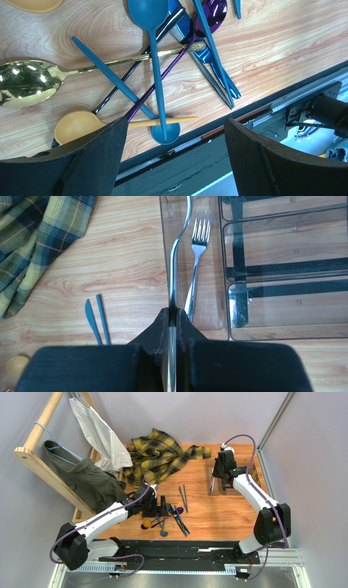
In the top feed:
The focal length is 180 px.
The along-axis distance from the fingertips to the shiny purple spoon at column 210, row 12 works out to 0.12 m.
The side-to-side move that centers the gripper on the dull mustard spoon at column 78, row 126 is 0.10 m to the left.
The Euclidean distance from the gripper fingertips to the glossy gold spoon at column 24, row 83 is 0.13 m.
